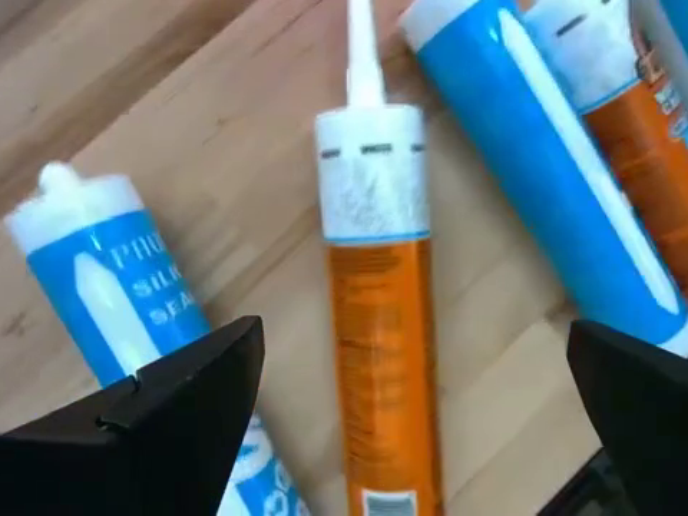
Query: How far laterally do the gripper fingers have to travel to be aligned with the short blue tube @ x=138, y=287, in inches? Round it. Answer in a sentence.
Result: The arm's lateral step to align the jaws with the short blue tube @ x=138, y=287 is 4 inches left.
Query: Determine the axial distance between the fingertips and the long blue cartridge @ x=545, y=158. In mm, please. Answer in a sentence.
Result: To be level with the long blue cartridge @ x=545, y=158, the gripper must still advance 125 millimetres.
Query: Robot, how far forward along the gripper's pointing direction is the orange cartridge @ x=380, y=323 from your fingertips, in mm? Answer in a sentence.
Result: The orange cartridge @ x=380, y=323 lies ahead of the gripper tips, along the gripper axis, by 89 millimetres.
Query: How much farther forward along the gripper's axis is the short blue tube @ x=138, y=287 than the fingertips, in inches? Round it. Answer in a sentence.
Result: The along-axis distance from the fingertips to the short blue tube @ x=138, y=287 works out to 3 inches.
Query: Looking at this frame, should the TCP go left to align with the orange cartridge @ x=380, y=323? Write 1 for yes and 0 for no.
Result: 1
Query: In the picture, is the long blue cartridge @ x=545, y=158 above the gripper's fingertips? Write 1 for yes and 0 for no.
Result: 1.
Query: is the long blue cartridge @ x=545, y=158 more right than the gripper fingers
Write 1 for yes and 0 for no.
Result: 1
